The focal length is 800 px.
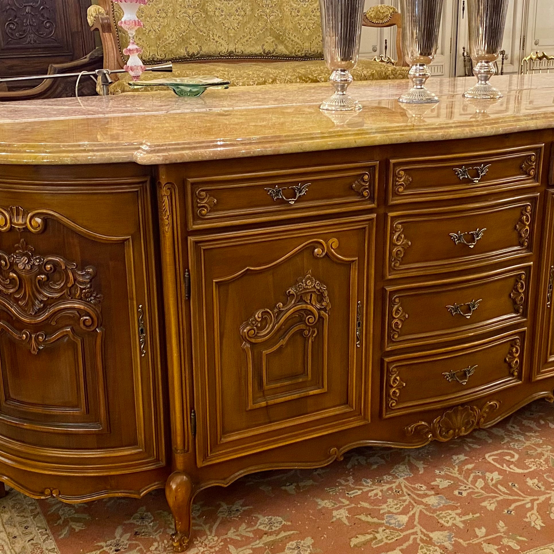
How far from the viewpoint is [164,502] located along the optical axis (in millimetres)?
2179

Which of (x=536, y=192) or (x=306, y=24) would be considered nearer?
(x=536, y=192)

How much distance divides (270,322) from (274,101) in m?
0.83

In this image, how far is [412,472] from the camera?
7.50 ft

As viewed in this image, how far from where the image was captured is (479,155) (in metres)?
2.04

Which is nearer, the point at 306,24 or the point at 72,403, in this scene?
the point at 72,403

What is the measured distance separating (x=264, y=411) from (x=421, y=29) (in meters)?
1.16

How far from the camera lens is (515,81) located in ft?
9.48

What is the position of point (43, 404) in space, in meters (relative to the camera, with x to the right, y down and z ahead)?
(-0.55, 0.30, 1.92)

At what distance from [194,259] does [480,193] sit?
785 millimetres

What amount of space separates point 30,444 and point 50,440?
0.20 feet

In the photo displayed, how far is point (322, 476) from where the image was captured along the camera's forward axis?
2280 millimetres

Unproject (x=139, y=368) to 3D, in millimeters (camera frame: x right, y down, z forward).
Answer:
(-314, 210, 1864)

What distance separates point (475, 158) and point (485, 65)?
59 centimetres

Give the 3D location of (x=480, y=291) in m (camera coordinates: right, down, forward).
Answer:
(0.56, 0.04, 2.17)

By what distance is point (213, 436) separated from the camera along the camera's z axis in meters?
1.93

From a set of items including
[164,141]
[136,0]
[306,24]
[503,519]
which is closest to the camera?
[164,141]

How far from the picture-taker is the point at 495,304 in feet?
7.24

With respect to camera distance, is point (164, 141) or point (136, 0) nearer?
point (164, 141)

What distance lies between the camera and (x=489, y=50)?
241cm

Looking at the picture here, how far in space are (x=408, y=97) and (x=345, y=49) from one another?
1.09ft

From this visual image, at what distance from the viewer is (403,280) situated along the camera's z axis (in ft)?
6.73

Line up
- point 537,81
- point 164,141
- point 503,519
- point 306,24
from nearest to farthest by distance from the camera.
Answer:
1. point 164,141
2. point 503,519
3. point 537,81
4. point 306,24
